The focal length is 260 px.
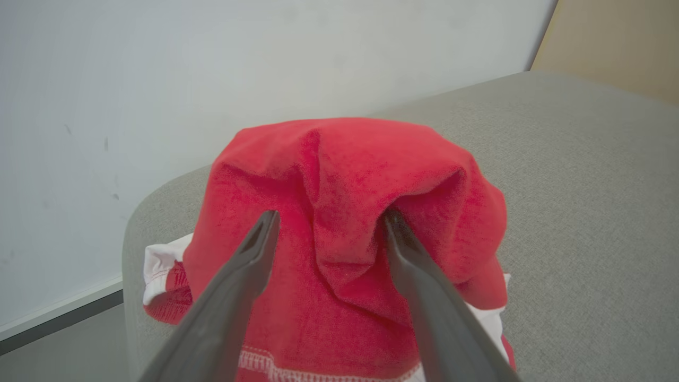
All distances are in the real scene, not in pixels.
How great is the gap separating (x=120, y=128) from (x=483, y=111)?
53.4cm

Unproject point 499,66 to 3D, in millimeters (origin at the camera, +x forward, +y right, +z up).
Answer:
(700, 439, 395)

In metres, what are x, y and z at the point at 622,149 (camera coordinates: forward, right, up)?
(0.297, 0.342, 0.072)

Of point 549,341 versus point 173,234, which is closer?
point 549,341

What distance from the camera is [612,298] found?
0.164 metres

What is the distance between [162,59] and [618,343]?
0.555 meters

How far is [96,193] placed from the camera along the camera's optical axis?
40.9cm

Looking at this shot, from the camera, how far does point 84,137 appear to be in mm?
358

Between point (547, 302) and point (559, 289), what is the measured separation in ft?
0.050

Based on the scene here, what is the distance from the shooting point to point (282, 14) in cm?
39.3

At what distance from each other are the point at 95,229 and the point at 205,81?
0.330 meters

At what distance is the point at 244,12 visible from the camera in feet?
1.206

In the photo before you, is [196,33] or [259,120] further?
[259,120]

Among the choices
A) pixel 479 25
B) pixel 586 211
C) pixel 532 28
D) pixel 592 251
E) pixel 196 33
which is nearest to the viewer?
pixel 592 251

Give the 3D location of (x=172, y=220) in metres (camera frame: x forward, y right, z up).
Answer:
(0.244, -0.161, -0.011)

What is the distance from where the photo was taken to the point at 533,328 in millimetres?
154

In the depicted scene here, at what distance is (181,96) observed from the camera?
0.392 metres

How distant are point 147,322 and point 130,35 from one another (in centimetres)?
36.2

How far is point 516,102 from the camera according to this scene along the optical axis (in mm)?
387

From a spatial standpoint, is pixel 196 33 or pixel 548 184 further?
pixel 196 33

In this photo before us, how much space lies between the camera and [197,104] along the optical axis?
410mm

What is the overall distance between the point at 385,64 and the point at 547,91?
0.297 meters

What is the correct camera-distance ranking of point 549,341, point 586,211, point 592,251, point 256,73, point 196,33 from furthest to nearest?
1. point 256,73
2. point 196,33
3. point 586,211
4. point 592,251
5. point 549,341
